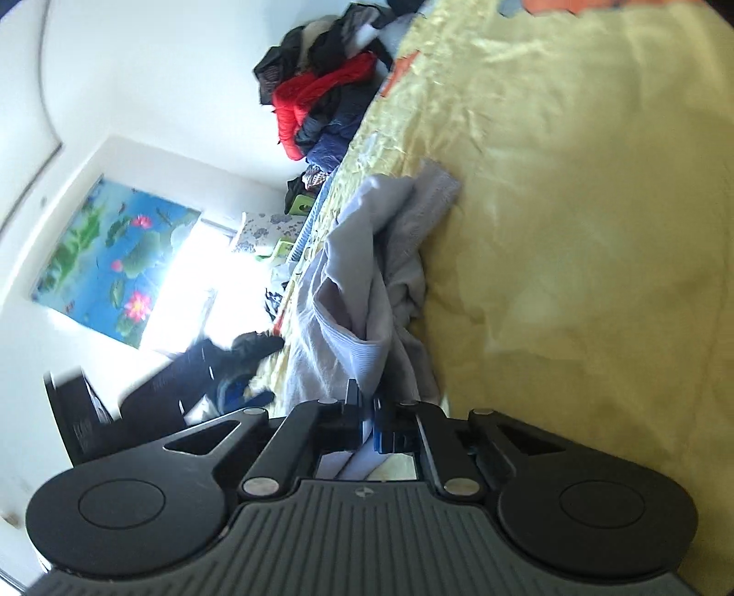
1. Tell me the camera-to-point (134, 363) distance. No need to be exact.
~6 feet
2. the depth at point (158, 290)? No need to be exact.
~7 feet
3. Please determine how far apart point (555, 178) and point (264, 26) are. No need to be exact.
~7 feet
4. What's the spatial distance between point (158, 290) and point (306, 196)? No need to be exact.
~4 feet
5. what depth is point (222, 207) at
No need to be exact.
~9 feet
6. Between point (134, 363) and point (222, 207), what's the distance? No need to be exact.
~5 feet
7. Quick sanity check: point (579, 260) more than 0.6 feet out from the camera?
nope
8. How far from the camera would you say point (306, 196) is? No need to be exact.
~8 feet
